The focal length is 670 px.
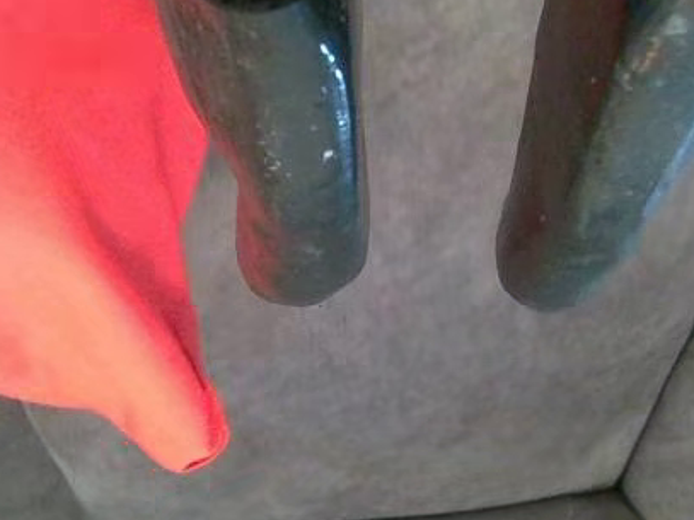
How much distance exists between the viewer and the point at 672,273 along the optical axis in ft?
1.36

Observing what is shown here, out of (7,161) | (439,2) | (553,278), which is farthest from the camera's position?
(439,2)

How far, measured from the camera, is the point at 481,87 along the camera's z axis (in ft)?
1.09

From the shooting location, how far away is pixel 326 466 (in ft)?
1.67

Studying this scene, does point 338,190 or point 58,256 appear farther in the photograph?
point 58,256

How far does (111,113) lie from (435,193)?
202mm

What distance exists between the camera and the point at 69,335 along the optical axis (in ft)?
0.64

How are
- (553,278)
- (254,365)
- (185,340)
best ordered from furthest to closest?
(254,365), (185,340), (553,278)

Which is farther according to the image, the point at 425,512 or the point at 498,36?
the point at 425,512

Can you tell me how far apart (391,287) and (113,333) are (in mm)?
222

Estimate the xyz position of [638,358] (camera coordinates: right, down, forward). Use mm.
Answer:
(205, 70, 462)

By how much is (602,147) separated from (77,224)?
0.15m

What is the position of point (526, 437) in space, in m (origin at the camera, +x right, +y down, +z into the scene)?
(0.137, 0.135, 0.503)

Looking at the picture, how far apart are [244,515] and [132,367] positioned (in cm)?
40.5

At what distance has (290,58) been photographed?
0.181 ft

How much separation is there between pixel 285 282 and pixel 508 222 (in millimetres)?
34

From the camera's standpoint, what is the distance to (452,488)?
54.3 centimetres

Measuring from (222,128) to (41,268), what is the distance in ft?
0.45

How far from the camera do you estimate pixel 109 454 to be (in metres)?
0.50

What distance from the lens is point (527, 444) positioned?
511 millimetres

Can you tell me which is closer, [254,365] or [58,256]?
[58,256]

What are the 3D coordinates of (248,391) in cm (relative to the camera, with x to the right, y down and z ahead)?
(-6.4, 8.7, 44.3)

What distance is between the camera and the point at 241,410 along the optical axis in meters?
0.46
